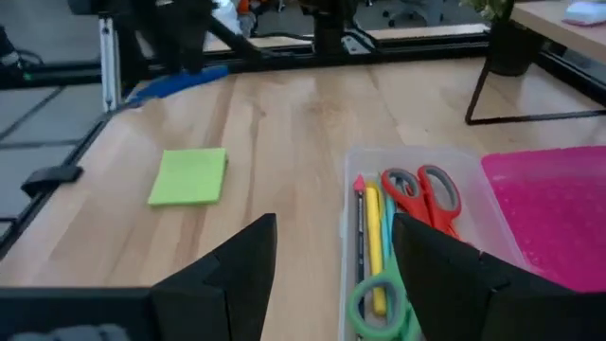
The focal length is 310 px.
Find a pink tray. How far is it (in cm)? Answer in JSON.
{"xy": [547, 183], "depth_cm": 31.9}
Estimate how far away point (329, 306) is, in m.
0.241
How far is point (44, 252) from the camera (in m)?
0.291
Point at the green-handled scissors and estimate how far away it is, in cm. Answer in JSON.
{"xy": [402, 327], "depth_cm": 21.0}
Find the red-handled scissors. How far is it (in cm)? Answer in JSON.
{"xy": [411, 189], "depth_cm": 30.7}
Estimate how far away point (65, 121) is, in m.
0.480
